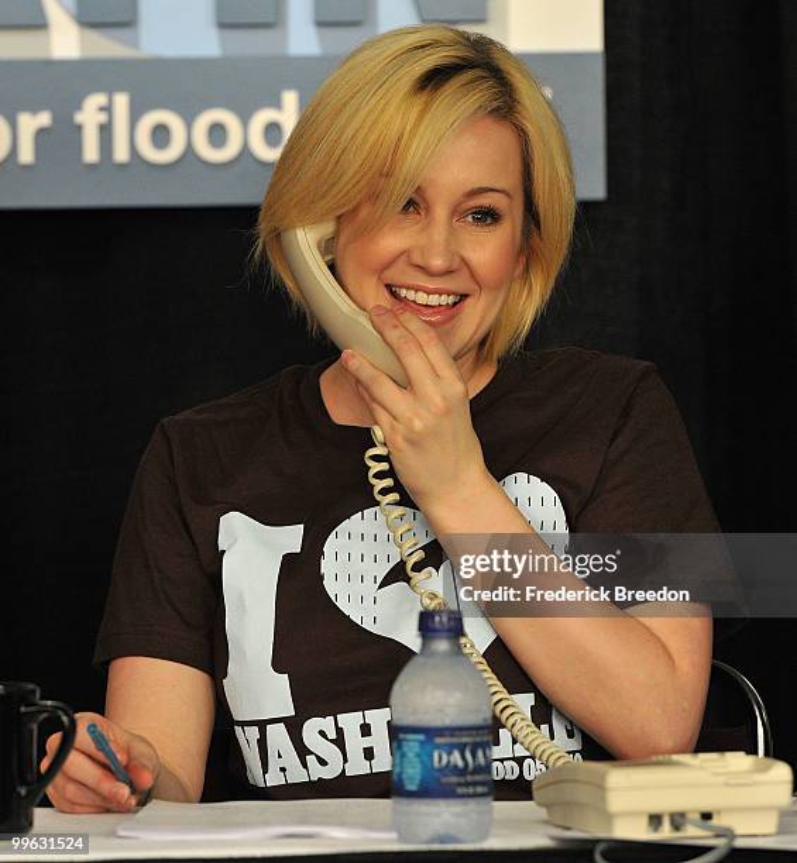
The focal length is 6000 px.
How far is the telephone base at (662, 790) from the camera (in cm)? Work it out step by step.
Opposite edges: (534, 800), (792, 792)
Real size ≈ 19.3 cm
Size in the image = √((792 − 534)² + (800 − 792)²) = 258 px
Distance = focal length × real size ÷ size in the image = 6000 × 19.3 ÷ 258 = 448.8 cm
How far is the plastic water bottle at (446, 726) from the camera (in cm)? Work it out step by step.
Opposite edges: (440, 608), (440, 844)
Real size ≈ 17.5 cm
Size in the image = 844 − 608 = 236 px
Distance = focal length × real size ÷ size in the image = 6000 × 17.5 ÷ 236 = 444.9 cm
